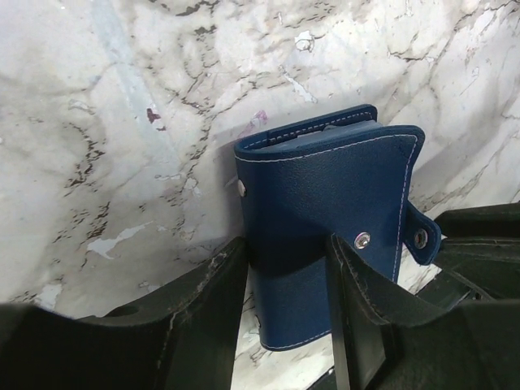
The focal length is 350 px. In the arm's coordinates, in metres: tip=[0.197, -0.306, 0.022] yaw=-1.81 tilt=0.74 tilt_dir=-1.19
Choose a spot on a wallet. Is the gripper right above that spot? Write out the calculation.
Wallet: at (325, 166)
Going straight down, the gripper lands at: (287, 243)
Error right in the picture ~ 0.012 m
Error up in the picture ~ 0.036 m
Picture right, in the arm's axes = (cos(yaw), sin(yaw)) = (cos(-1.81), sin(-1.81)) = (-0.237, -0.972)
Picture up, in the arm's axes = (-sin(yaw), cos(yaw)) = (0.972, -0.237)
Move = error right * picture right + error up * picture up = 0.012 * (-0.237, -0.972) + 0.036 * (0.972, -0.237) = (0.032, -0.020) m
Target = tip + move = (0.197, -0.306) + (0.032, -0.020) = (0.229, -0.326) m
Length of the move = sqrt(0.032**2 + (-0.020)**2) = 0.038 m
Lined up (within 0.02 m)? 0.038 >= 0.02, so no
